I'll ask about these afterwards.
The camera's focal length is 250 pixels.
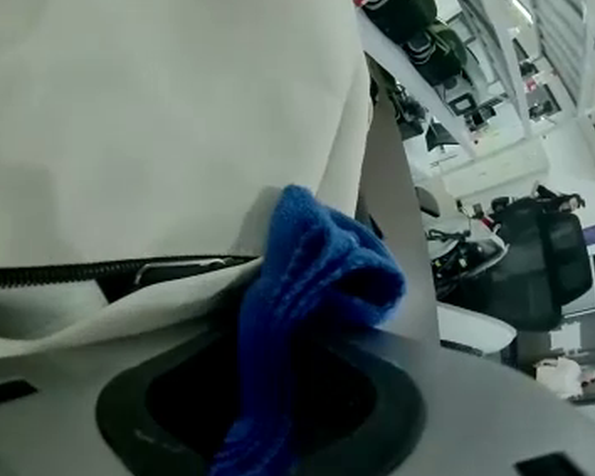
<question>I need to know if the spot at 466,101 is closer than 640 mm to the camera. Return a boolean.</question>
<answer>false</answer>
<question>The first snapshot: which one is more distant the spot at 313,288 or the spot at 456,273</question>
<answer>the spot at 456,273</answer>
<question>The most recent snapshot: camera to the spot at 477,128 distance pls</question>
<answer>~1676 mm</answer>
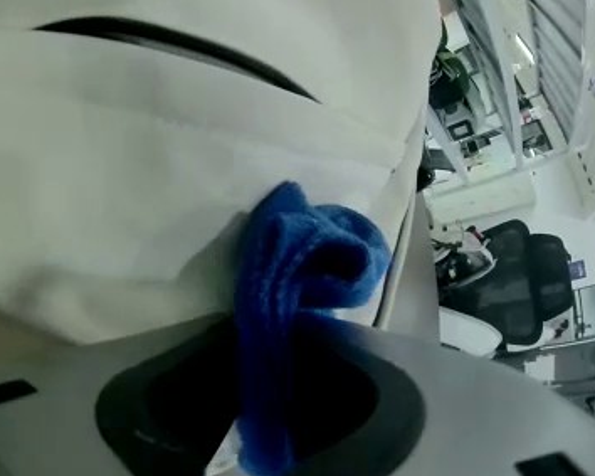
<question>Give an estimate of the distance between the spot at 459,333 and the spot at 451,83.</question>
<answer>~1116 mm</answer>
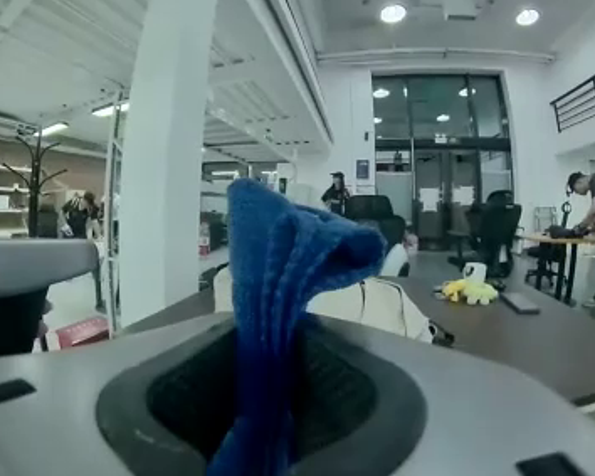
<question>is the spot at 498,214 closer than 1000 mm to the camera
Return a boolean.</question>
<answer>false</answer>
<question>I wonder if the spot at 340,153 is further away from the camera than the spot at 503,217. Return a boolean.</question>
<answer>true</answer>
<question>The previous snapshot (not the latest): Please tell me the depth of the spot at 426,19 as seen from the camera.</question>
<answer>~108 mm</answer>
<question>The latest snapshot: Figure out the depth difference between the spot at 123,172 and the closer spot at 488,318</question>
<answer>~163 mm</answer>
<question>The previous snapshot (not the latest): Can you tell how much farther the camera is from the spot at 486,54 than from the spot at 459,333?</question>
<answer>~296 mm</answer>
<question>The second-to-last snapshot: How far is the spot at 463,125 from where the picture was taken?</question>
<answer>~1295 mm</answer>
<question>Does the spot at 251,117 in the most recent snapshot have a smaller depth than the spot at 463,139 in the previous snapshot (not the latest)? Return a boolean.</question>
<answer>false</answer>
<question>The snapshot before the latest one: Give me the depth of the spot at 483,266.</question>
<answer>~891 mm</answer>
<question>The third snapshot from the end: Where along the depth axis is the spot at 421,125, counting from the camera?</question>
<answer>~1480 mm</answer>
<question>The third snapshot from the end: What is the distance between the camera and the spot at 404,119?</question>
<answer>~1419 mm</answer>
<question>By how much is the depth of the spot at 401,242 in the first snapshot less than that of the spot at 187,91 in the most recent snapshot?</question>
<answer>390 mm</answer>
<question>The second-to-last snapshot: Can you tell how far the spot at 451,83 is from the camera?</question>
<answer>~1020 mm</answer>
